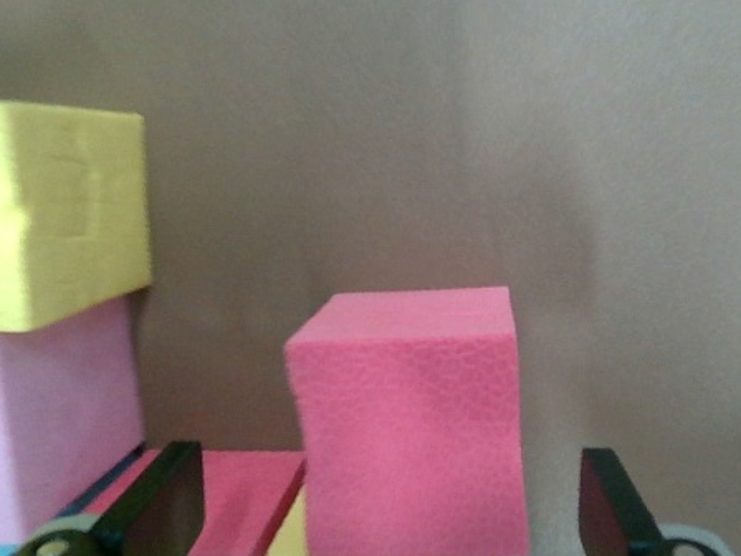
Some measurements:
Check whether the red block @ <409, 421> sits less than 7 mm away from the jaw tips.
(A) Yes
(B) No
B
